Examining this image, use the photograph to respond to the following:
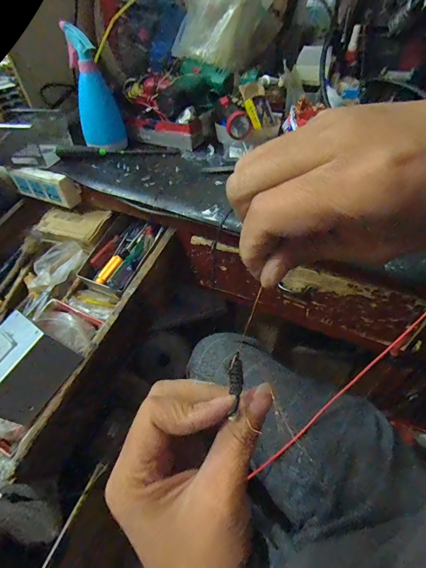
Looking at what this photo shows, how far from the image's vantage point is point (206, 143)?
58.4cm

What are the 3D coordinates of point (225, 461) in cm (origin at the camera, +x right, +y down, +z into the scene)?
(0.6, 9.2, 15.5)

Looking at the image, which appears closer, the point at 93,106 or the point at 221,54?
the point at 93,106

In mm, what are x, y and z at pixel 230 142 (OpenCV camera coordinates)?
(34, -282, 597)

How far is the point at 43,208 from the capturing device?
66.5cm

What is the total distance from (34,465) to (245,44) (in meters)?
0.903

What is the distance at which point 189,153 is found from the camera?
0.579 metres

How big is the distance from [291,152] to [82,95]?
0.607 metres

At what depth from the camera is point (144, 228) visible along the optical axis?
584mm

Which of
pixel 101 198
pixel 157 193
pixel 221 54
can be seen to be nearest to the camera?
pixel 157 193

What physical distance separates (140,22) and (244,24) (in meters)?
0.255

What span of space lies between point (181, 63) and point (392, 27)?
1.638ft

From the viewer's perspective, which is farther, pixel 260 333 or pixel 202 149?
pixel 202 149

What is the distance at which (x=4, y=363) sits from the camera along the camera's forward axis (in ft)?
1.270

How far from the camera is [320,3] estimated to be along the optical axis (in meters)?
0.692

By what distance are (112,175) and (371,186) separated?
54.5 cm

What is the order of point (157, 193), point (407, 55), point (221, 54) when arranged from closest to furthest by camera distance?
point (157, 193), point (221, 54), point (407, 55)

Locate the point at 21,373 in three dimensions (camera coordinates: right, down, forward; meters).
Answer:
(-0.253, 0.119, 0.395)

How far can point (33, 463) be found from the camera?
15.52 inches

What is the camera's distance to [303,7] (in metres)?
0.704

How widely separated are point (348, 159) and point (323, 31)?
0.870 m

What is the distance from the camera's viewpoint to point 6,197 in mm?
627

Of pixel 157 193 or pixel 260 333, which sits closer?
pixel 260 333
